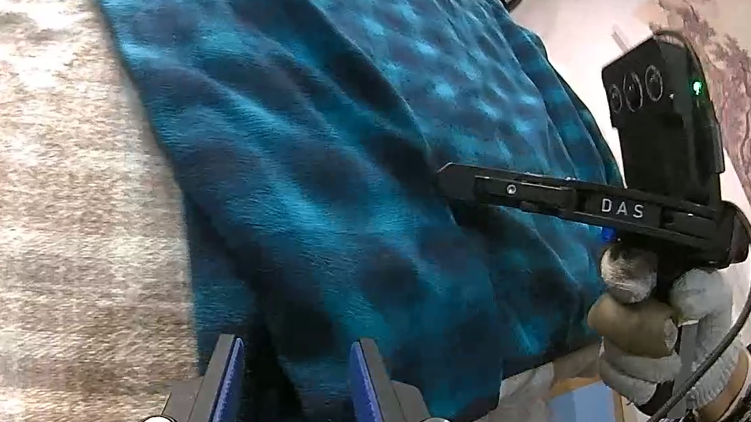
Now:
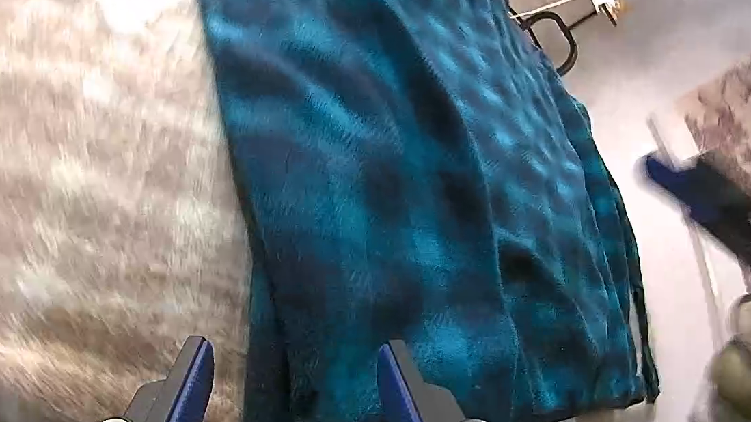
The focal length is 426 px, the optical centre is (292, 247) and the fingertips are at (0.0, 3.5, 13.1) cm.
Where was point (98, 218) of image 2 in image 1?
[46, 271]
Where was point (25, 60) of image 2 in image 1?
out of view
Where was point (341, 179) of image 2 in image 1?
[282, 175]
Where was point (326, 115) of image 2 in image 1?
[251, 116]
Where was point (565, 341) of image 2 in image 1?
[539, 284]
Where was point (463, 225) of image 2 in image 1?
[412, 191]
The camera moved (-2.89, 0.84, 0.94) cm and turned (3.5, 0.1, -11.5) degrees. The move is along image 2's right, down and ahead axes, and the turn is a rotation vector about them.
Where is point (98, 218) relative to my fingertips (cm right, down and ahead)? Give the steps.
Match in image 1: (46, 271)
Lens distortion: too large to triangulate
Depth ≈ 13.2 cm
Right of the camera ≈ -6.5 cm
Down from the camera ≈ -1.0 cm
From the fingertips = (right, down, depth) - fingertips = (-6.5, -1.0, 13.2) - (0.0, 3.5, 13.1) = (-6.5, -4.5, 0.1) cm
Between the fingers? no
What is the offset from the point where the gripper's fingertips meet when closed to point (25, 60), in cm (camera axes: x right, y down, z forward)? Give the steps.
Match in image 1: out of view, so can't triangulate
Depth ≈ 13.0 cm
Right of the camera ≈ -10.4 cm
Down from the camera ≈ -7.3 cm
From the fingertips = (right, down, depth) - fingertips = (-10.4, -7.3, 13.0) - (0.0, 3.5, 13.1) = (-10.4, -10.8, -0.1) cm
Between the fingers? no
